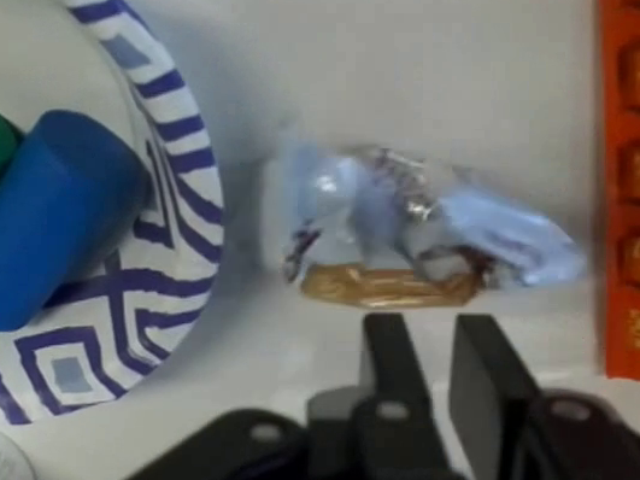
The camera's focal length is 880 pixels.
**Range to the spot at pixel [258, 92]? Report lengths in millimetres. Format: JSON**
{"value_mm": 235}

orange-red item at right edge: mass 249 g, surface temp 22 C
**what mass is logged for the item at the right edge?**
249 g

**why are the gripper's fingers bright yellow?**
They aren't yellow, the gripper's fingers are black.

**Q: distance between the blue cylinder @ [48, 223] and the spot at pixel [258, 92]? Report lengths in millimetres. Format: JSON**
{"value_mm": 65}

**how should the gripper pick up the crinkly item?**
Gently, with a light pinch.

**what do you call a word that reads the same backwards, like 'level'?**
It's called a palindrome.

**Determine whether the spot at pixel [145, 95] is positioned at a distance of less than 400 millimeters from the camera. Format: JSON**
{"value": true}

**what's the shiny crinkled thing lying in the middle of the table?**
It looks like a crumpled plastic or foil wrapper with silvery and brown parts.

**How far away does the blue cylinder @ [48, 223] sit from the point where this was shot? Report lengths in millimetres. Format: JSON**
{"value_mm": 225}

